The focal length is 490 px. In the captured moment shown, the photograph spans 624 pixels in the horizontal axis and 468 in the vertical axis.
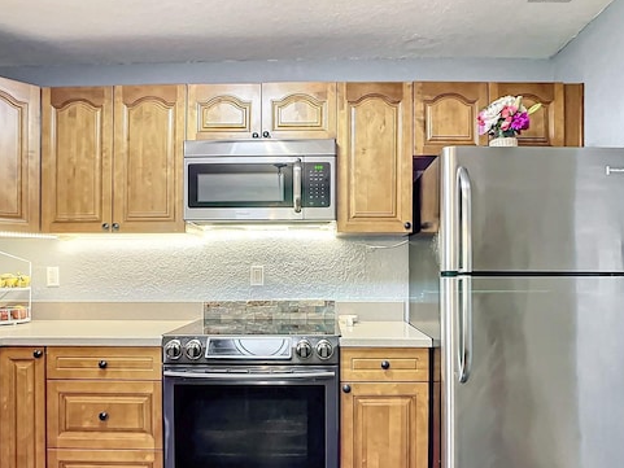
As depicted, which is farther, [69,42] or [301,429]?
[69,42]

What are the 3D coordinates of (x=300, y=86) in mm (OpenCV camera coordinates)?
(-59, -743, 2537)

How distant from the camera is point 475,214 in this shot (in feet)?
6.28

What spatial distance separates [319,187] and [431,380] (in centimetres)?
104

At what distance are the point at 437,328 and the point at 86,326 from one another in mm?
1787

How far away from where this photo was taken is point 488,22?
7.98 feet

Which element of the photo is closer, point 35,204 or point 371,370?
point 371,370

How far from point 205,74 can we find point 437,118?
52.5 inches

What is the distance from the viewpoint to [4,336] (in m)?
2.20

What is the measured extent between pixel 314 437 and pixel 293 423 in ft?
0.36

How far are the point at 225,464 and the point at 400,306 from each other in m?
1.28

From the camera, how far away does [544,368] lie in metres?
1.89

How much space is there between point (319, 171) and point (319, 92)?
0.42m

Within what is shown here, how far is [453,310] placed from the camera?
191 centimetres

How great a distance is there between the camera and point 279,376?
2098mm

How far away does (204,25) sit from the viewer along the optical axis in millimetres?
2449

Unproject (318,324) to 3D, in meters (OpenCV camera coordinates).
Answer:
(0.03, 0.47, 2.53)

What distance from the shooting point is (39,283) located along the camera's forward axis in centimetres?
285

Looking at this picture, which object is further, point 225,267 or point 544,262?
point 225,267

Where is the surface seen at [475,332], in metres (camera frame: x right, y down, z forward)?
(0.63, 0.38, 1.89)

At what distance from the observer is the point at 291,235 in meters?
2.84
